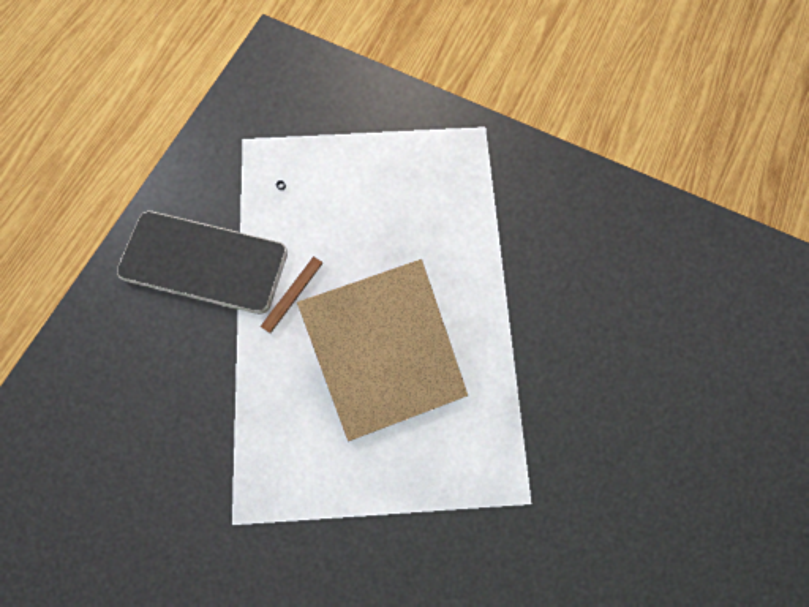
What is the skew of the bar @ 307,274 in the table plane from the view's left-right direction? 57 deg
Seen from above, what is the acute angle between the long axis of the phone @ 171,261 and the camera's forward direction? 78 deg
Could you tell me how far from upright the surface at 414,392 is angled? 71 deg
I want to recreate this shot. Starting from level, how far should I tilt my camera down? 76 deg
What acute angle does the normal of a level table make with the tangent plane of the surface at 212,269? 90 deg
